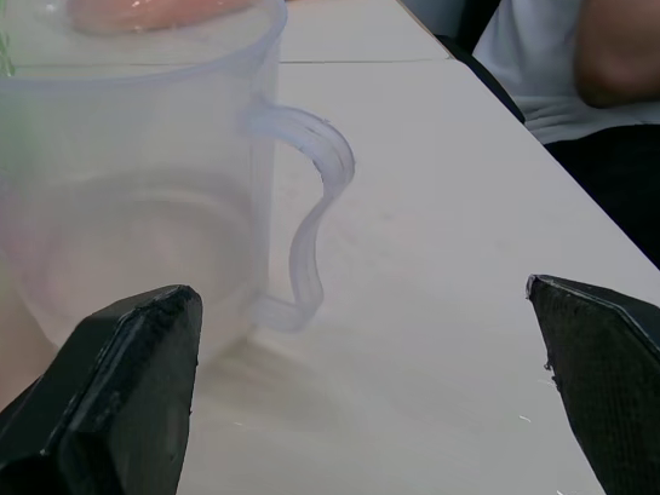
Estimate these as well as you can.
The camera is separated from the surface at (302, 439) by 14.3 centimeters.
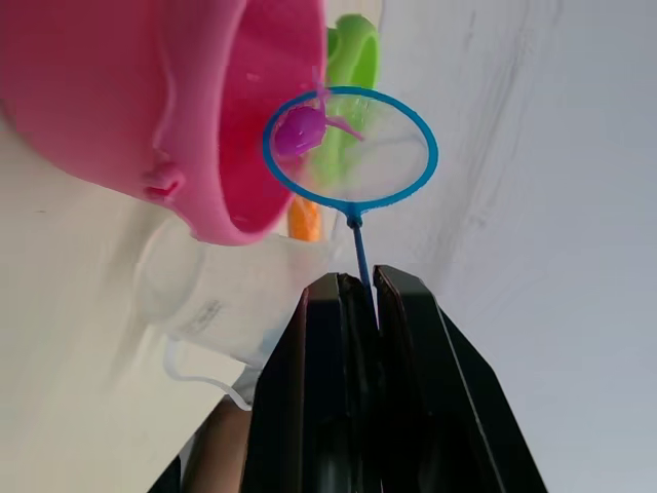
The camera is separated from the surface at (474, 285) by 74.3 centimeters.
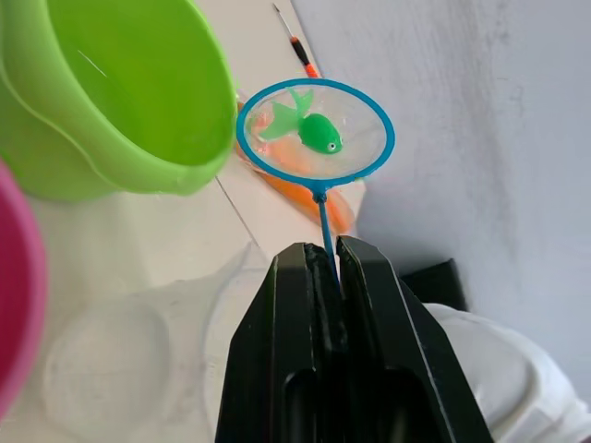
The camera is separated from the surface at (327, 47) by 62.6 centimeters.
